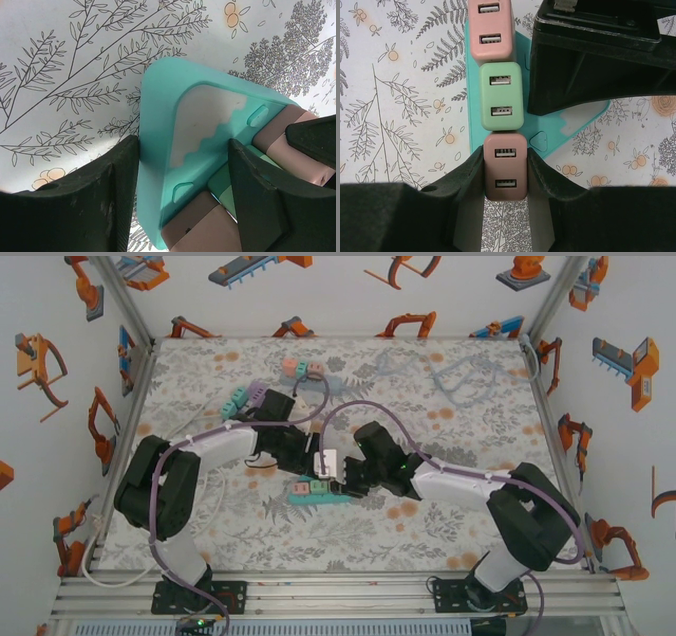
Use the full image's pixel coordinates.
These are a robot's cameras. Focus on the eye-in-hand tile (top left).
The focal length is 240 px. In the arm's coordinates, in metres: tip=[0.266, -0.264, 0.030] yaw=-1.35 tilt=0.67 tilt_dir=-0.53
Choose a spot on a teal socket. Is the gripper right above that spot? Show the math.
Teal socket: at (162, 105)
Where the gripper would land: (182, 142)
Gap right in the image: about -0.021 m
Gap up in the image: about 0.034 m
Image right, in the arm's axes = (cos(yaw), sin(yaw)) = (cos(-1.35), sin(-1.35)) = (0.219, -0.976)
Image up, in the arm's axes = (-sin(yaw), cos(yaw)) = (0.976, 0.219)
Move = gap right * image right + gap up * image up = -0.021 * (0.219, -0.976) + 0.034 * (0.976, 0.219) = (0.029, 0.028) m
New position = tip + move = (0.266, -0.264) + (0.029, 0.028) = (0.295, -0.236) m
Distance to move = sqrt(0.029^2 + 0.028^2) = 0.040 m
Lined up (within 0.02 m)? 0.040 >= 0.02, so no
